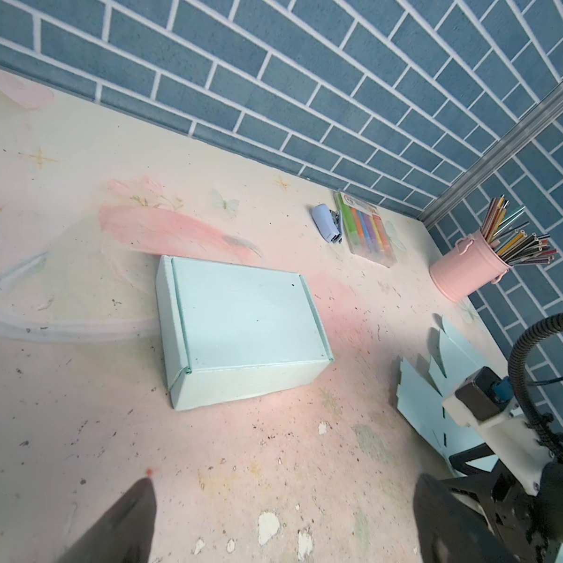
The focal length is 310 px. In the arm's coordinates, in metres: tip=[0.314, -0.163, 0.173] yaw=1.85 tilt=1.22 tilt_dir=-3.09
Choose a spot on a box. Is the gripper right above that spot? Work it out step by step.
Box: pixel (246, 345)
Where the gripper would land: (142, 544)
Error right in the picture ≈ 0.041 m
Error up in the picture ≈ 0.129 m
Picture right, in the arm's axes = (cos(yaw), sin(yaw)) = (cos(1.85), sin(1.85)) = (-0.276, 0.961)
Picture up, in the arm's axes = (-sin(yaw), cos(yaw)) = (-0.961, -0.276)
Move = error right × picture right + error up × picture up = 0.041 × (-0.276, 0.961) + 0.129 × (-0.961, -0.276) = (-0.135, 0.004) m
Goal = tip + move = (0.314, -0.163) + (-0.135, 0.004) = (0.179, -0.159) m
Distance to move = √((-0.135)² + 0.004²) = 0.135 m
Lined up (within 0.02 m)? 0.135 ≥ 0.02, so no
